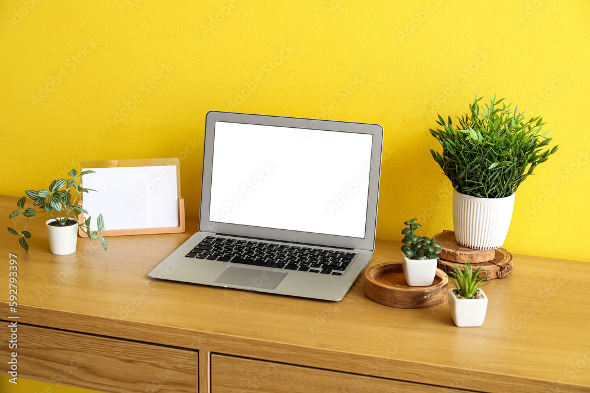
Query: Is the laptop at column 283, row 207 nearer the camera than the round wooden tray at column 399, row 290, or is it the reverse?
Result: the round wooden tray
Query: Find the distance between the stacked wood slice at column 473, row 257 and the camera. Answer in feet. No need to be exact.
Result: 5 ft
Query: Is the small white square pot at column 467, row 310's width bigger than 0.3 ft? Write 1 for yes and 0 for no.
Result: 0
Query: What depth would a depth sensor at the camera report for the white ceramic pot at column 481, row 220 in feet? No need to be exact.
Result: 5 ft
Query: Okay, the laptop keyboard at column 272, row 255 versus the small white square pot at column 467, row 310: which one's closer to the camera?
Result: the small white square pot
